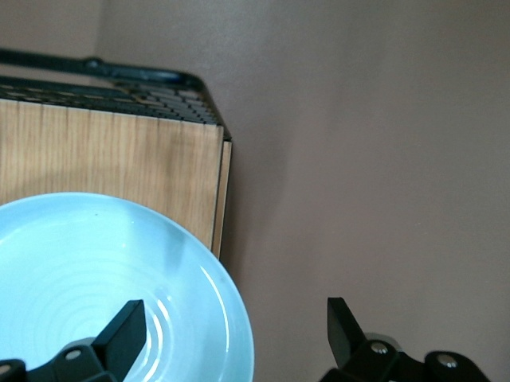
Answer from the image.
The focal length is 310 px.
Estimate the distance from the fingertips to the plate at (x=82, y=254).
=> about 9.0 centimeters
